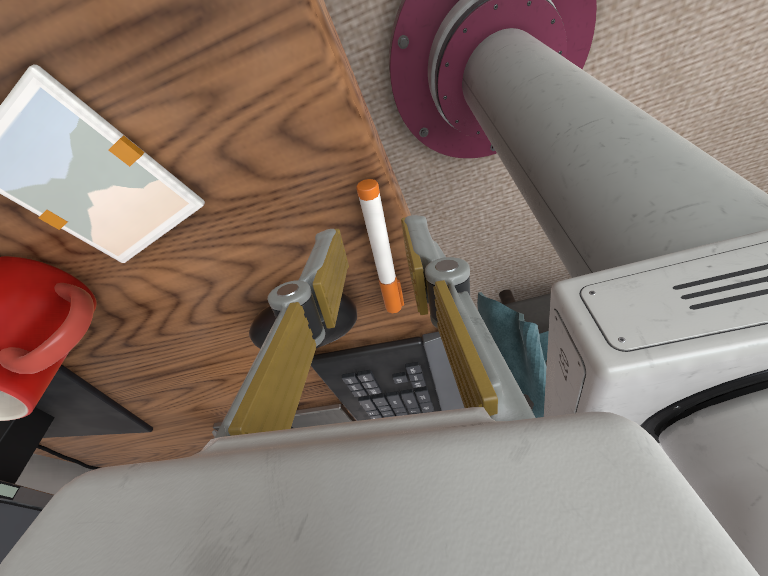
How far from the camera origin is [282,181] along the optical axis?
21.6cm

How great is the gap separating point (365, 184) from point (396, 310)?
0.126m

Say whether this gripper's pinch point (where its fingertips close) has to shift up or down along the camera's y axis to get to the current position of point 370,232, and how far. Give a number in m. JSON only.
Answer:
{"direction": "up", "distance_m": 0.024}

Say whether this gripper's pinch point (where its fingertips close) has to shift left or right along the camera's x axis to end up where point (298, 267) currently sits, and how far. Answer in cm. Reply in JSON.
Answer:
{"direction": "left", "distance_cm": 6.6}

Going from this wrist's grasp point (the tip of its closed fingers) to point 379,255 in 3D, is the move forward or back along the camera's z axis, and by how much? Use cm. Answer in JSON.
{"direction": "forward", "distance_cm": 7.8}

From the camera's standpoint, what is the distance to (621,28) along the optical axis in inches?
31.41

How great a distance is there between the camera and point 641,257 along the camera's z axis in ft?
0.931

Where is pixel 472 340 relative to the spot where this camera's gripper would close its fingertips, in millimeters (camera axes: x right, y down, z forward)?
(30, 30, -80)

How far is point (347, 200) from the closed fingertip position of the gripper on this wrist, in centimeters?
7.6

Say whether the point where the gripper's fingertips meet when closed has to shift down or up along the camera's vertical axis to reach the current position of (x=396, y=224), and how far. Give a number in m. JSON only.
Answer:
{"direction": "up", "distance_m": 0.032}

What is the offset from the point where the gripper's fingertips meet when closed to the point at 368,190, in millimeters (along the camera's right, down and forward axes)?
(-4, -46, 36)

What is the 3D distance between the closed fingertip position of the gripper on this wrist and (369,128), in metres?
0.085

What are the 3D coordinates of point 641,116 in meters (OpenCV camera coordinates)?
(0.293, -0.195, 0.375)

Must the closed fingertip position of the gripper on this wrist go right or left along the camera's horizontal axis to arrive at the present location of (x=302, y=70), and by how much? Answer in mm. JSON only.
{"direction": "left", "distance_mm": 37}

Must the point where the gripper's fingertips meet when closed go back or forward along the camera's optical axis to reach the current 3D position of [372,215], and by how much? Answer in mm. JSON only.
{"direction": "forward", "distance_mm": 51}

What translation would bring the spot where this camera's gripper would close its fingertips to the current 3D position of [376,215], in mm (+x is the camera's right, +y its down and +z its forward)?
(0, -33, 51)

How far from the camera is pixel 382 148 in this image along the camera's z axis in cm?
22.4

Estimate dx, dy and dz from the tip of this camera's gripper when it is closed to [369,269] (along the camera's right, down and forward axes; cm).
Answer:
(-0.7, 0.0, 10.9)

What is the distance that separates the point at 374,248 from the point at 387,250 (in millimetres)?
10
